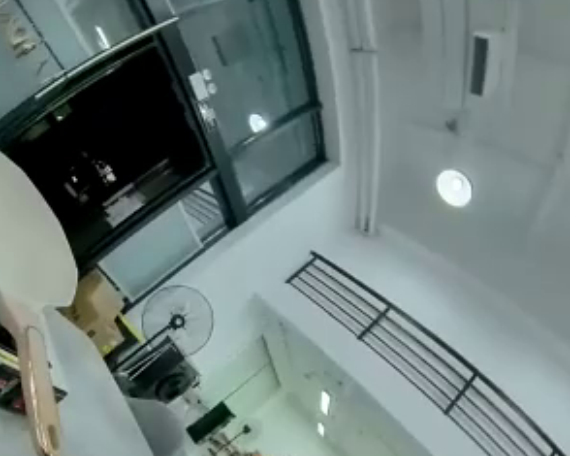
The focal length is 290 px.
Of the two, pixel 326,200 and pixel 245,101, which is closest to the camera? -> pixel 245,101
Of the two, pixel 400,169 and pixel 154,216, which is closest to the camera? -> pixel 154,216
Of the two, pixel 239,55 and pixel 187,72, which is closest to the camera? -> pixel 187,72
Could you tell me how far apart pixel 400,169 and pixel 187,72 really are? -> 2.93 m
